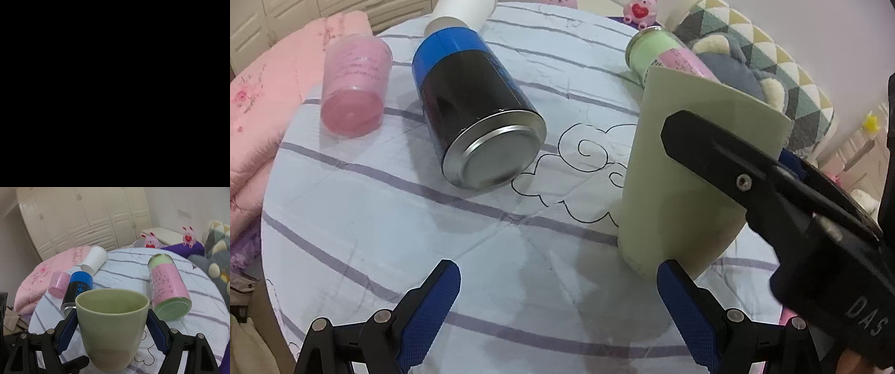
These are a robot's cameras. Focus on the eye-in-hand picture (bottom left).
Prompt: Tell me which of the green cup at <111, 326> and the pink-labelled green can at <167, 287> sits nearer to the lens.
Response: green cup

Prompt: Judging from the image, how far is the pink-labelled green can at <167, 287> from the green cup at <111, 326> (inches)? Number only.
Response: 4.3

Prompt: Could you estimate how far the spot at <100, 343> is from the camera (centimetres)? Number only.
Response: 7.9

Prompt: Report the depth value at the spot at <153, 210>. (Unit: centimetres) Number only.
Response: 147.7

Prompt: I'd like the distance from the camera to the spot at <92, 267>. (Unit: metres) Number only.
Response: 0.312

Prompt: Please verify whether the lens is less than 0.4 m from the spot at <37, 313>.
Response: yep

